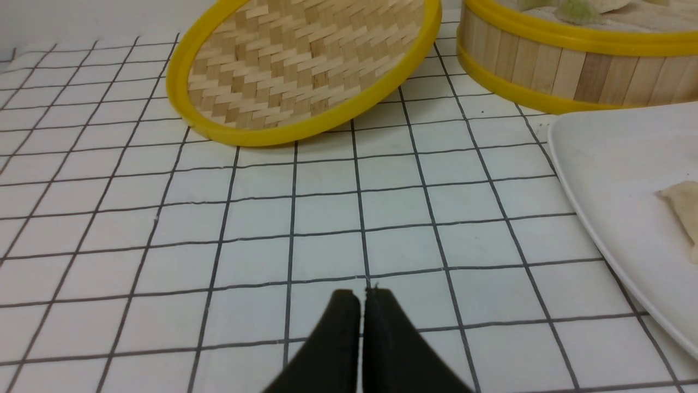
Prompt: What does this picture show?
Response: A dark gripper is over a white tiled surface with a yellow-rimmed woven lid or tray, a yellow-banded round container with pale and green items in it, and a white plate holding a beige item.

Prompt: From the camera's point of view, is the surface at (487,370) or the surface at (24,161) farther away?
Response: Depth comparison of the surface at (24,161) and the surface at (487,370): the farther is the surface at (24,161).

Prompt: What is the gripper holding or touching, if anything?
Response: Nothing

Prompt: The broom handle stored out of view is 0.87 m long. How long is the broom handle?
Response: 0.87 m

